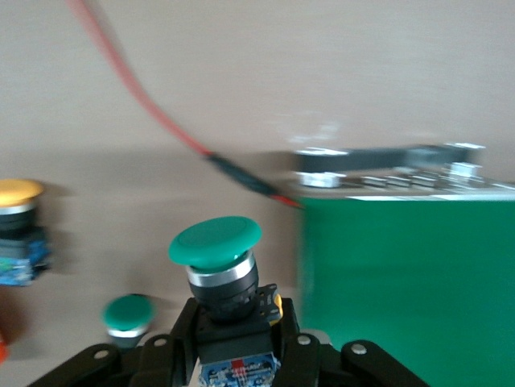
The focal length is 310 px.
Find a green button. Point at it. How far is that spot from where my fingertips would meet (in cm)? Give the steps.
Where the fingertips would meet: at (240, 315), depth ≈ 16.4 cm
Green button: at (212, 243), depth ≈ 13.6 cm
Ahead = object depth - fingertip depth = 13.6 - 16.4 = -2.8 cm
Right of the fingertips ≈ -1.1 cm
Down from the fingertips ≈ -4.2 cm
Distance = sqrt(ahead^2 + right^2 + down^2) = sqrt((-2.8)^2 + (-1.1)^2 + (-4.2)^2) = 5.2 cm
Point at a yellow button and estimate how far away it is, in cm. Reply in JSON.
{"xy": [17, 191], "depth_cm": 22.8}
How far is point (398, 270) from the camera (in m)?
0.19
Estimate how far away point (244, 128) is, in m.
0.23
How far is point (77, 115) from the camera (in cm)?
23.3
